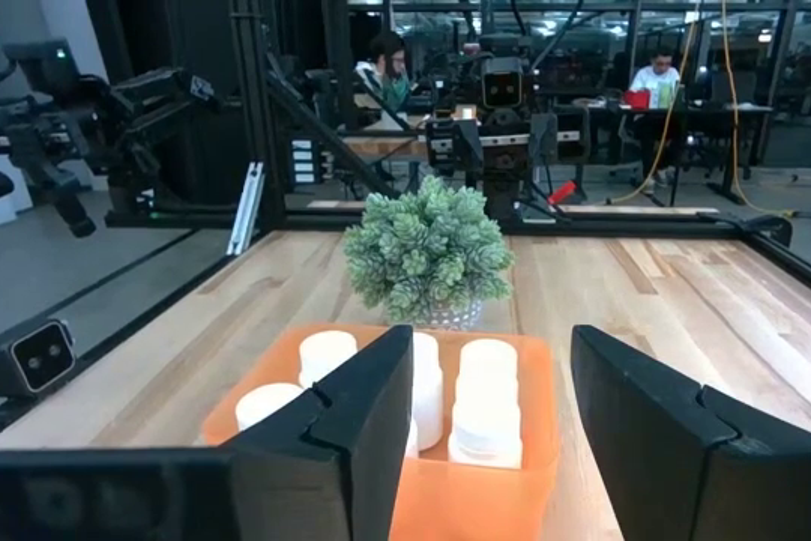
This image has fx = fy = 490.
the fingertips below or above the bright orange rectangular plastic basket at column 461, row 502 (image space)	above
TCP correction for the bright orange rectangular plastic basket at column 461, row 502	left 0in, down 5in
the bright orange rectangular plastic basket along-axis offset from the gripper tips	3in
